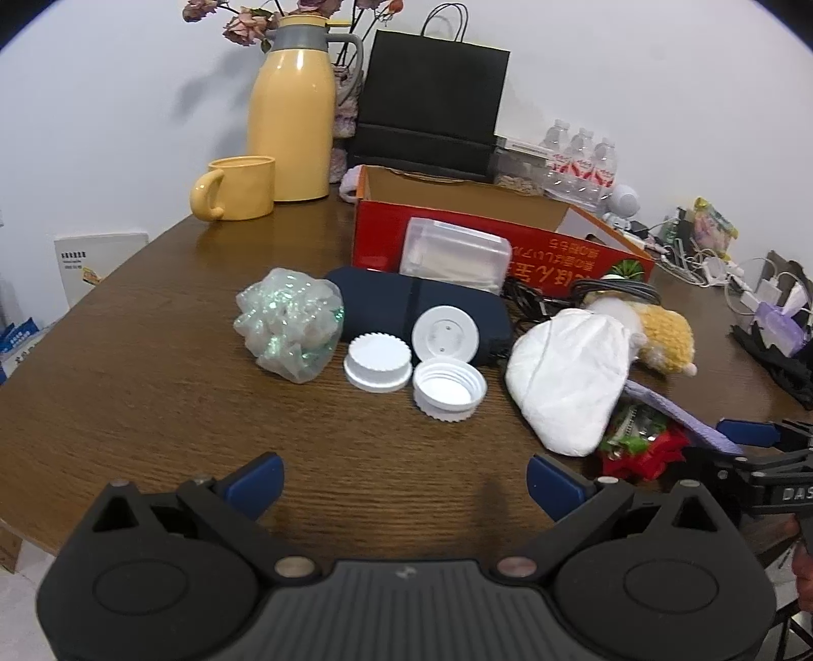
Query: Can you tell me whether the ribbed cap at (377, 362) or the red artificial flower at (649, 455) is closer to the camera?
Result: Looks like the red artificial flower.
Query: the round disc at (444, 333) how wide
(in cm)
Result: Best guess: 4 cm.
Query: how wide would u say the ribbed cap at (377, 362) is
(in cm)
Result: Best guess: 4 cm.
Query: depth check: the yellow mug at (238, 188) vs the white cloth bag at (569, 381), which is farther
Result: The yellow mug, by depth.
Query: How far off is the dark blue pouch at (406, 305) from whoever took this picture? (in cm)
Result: About 25 cm.
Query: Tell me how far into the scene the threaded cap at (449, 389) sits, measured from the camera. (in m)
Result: 0.21 m or so.
